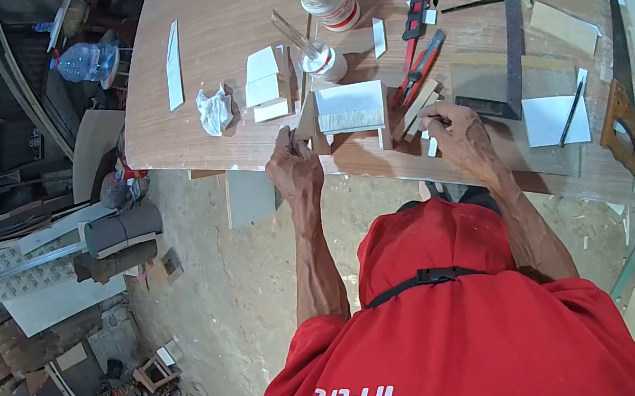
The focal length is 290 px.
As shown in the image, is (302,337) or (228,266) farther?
(228,266)

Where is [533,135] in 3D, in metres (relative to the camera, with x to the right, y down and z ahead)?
(0.350, -0.112, 0.378)

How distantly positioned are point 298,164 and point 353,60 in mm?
256

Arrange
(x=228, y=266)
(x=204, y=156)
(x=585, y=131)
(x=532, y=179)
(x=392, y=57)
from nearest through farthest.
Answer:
1. (x=585, y=131)
2. (x=532, y=179)
3. (x=392, y=57)
4. (x=204, y=156)
5. (x=228, y=266)

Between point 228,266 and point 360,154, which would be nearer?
point 360,154

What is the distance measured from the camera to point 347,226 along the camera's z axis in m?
1.426

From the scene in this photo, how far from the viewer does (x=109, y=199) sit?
224.7 centimetres

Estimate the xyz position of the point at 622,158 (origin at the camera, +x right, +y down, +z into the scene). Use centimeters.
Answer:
(52.4, -8.3, 29.3)

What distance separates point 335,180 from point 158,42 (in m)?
1.006

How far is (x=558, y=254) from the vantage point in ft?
0.867

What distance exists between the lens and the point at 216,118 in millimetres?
631

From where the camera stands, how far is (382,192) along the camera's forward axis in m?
1.315

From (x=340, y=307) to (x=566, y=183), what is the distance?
0.445 m

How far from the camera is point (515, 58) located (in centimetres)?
37.1

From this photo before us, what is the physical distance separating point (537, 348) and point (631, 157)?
0.457 metres

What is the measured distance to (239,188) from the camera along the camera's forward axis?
168.4 cm

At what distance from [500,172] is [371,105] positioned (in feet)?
0.763

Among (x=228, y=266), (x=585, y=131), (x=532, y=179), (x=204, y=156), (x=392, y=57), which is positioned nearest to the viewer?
(x=585, y=131)

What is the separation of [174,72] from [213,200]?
117.3 centimetres

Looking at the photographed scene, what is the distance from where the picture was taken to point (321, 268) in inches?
15.74

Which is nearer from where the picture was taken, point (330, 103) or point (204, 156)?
point (330, 103)

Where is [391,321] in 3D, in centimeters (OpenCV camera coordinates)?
(7.3, 12.8, 27.7)

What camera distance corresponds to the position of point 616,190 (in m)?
0.330
